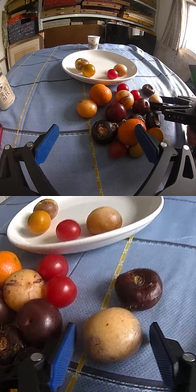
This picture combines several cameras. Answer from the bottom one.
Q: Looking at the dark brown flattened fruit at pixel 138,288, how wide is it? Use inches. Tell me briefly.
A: I'd estimate 1.6 in.
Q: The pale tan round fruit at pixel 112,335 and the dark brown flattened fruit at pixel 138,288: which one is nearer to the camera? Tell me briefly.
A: It's the pale tan round fruit.
